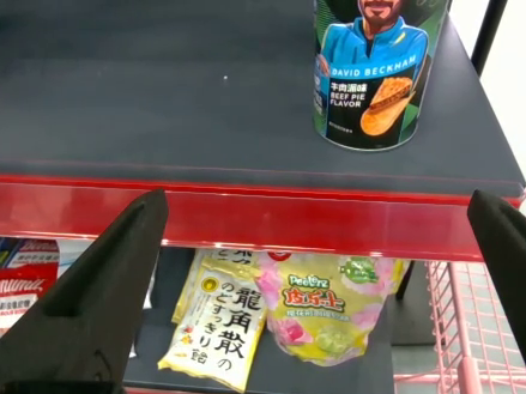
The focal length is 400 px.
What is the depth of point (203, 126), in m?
0.257
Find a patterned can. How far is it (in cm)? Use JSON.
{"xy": [376, 34], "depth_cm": 18.5}
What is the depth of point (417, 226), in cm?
22.4
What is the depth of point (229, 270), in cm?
64.1
